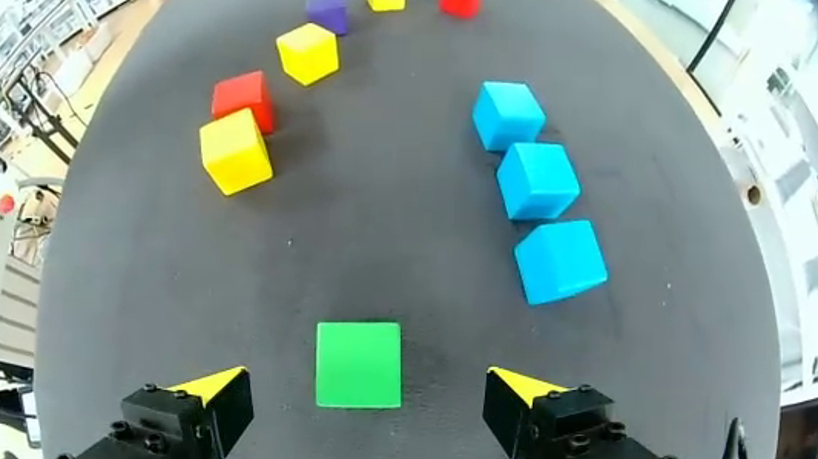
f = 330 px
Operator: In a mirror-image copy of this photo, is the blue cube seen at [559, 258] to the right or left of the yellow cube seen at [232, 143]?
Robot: Left.
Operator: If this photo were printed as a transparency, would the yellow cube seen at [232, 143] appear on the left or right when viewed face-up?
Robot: Left.
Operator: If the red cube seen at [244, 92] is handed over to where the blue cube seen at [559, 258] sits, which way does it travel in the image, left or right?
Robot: Right.
